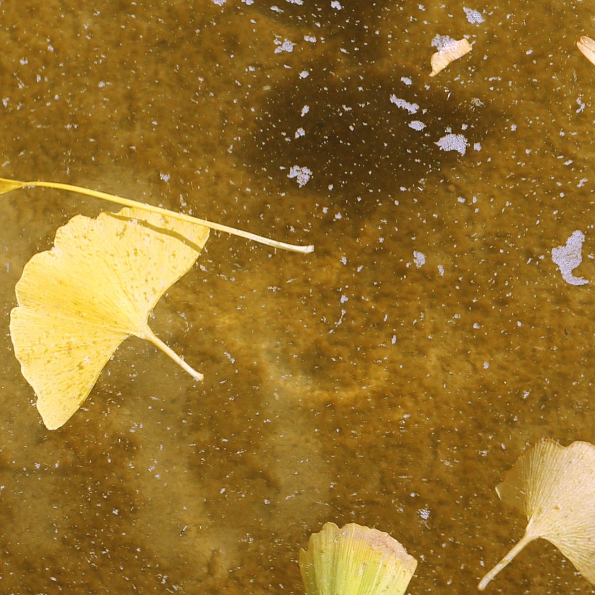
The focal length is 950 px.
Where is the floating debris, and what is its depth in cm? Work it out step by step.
Location: (570, 258)
Endpoints: (570, 284), (575, 231)
Size in pixels = sqrt((575 - 570)**2 + (284 - 231)**2) = 53 px
True size ~ 1.4 cm
Distance from the camera = focal length * true size / size in pixels = 950 * 1.4 / 53 = 25.1 cm
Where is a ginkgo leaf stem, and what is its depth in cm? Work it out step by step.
Location: (169, 352)
Endpoints: (142, 329), (202, 380)
Size in pixels = sqrt((202 - 142)**2 + (380 - 329)**2) = 79 px
True size ~ 2.1 cm
Distance from the camera = focal length * true size / size in pixels = 950 * 2.1 / 79 = 25.3 cm
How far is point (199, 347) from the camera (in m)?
0.259
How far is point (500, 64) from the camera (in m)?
0.257
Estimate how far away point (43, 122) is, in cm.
26.1
